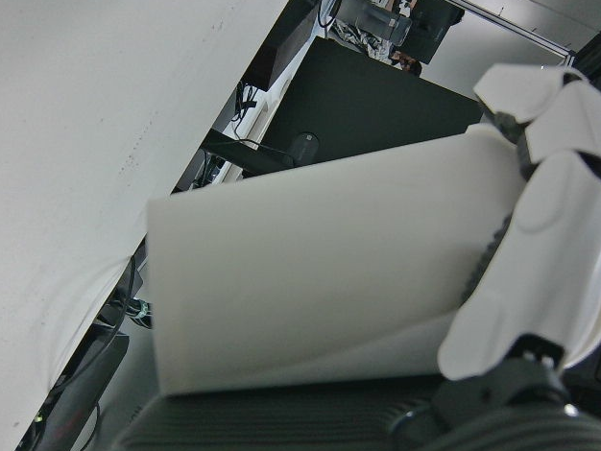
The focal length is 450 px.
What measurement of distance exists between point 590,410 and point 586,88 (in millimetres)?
125

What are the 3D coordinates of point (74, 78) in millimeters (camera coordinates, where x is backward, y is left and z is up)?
(-271, 137, 90)

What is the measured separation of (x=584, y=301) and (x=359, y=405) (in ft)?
0.159

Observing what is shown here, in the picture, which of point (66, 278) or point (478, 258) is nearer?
point (478, 258)

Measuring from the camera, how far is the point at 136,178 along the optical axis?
414mm

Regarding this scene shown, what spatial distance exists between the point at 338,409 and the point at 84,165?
295 mm

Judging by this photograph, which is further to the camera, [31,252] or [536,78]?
[31,252]

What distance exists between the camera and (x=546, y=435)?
0.070 m

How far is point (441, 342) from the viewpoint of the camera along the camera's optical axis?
0.351ft

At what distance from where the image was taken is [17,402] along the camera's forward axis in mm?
397

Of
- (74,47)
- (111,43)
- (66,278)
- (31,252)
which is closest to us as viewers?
(74,47)

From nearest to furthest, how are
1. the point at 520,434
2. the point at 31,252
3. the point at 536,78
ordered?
the point at 520,434, the point at 536,78, the point at 31,252

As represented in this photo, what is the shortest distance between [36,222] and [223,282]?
0.816 feet

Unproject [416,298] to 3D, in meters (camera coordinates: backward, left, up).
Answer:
(-0.107, -0.028, -0.018)

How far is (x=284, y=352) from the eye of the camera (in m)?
0.108

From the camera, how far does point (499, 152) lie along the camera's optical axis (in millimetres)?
115

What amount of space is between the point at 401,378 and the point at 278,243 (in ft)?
0.145

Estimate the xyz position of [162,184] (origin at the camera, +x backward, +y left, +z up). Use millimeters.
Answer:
(-477, 147, 44)

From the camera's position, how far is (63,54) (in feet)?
0.831

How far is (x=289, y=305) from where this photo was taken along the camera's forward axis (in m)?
0.108

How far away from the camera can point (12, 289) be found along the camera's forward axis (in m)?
0.312

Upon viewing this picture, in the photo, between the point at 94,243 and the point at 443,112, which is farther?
the point at 443,112

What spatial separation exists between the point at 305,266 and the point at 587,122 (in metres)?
0.068
